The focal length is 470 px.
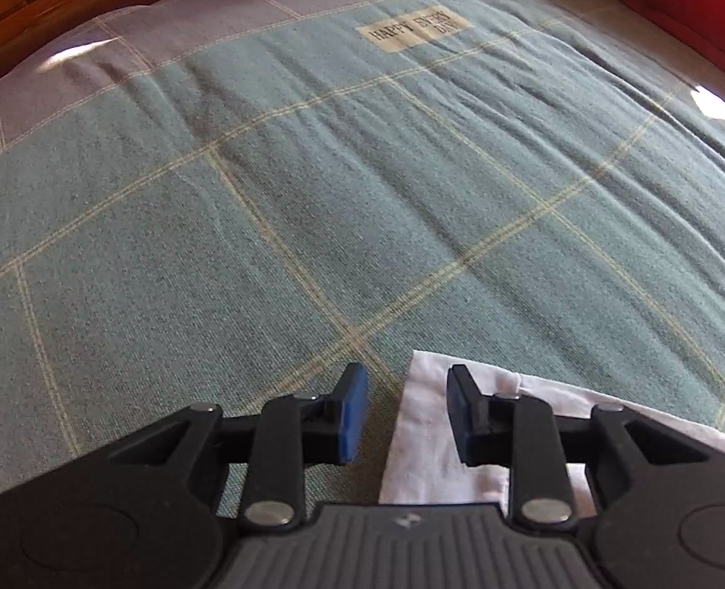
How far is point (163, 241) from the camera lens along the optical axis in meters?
0.248

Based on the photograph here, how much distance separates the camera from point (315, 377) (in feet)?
0.705

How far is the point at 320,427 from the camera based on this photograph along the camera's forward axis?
101 mm

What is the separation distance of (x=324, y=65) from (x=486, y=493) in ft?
1.080

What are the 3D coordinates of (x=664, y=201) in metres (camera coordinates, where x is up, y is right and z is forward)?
(0.070, 0.231, 0.304)

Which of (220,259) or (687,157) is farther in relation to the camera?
(687,157)

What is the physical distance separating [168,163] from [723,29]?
655 millimetres

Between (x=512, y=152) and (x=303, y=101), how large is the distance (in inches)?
6.14

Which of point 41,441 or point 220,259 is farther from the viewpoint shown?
point 220,259

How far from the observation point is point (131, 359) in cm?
21.2

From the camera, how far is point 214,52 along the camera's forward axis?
352mm

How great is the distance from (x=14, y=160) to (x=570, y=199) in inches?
16.10

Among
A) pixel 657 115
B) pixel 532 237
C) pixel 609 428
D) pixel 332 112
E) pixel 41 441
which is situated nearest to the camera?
pixel 609 428

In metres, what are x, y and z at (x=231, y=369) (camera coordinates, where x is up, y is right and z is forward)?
(-0.035, -0.062, 0.214)

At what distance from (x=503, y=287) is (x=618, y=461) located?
0.185 meters

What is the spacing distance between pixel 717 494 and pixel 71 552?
9.1 cm

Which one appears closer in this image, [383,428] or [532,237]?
[383,428]

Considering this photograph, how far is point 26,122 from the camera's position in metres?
0.296

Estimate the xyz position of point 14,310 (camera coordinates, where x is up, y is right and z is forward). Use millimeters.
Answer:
(-13, -202, 218)

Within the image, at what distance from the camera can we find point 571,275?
25.7cm

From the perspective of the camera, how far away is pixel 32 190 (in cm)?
26.1

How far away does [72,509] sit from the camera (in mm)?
54

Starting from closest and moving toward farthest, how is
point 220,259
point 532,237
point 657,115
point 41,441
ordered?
point 41,441 → point 220,259 → point 532,237 → point 657,115
